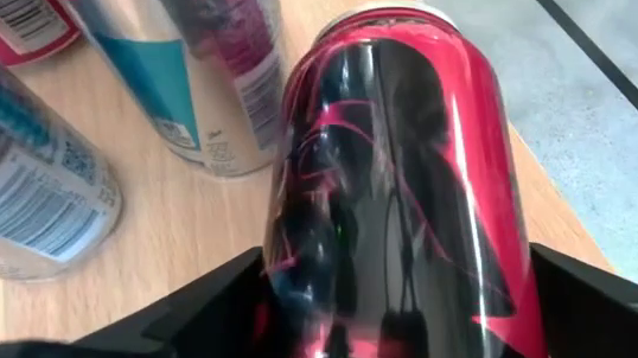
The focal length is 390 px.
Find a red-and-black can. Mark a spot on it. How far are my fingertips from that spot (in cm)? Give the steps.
Where the fingertips would meet: pixel (396, 270), depth ≈ 10.9 cm
Red-and-black can: pixel (393, 217), depth ≈ 7.6 cm
Forward = object depth - fingertip depth = 7.6 - 10.9 = -3.3 cm
Right of the fingertips ≈ -0.4 cm
Down from the fingertips ≈ -1.6 cm
Total distance = √(forward² + right² + down²) = √((-3.3)² + (-0.4)² + (-1.6)²) = 3.7 cm
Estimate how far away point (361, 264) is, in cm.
7.4
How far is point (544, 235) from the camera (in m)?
0.136
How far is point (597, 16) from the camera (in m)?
1.612
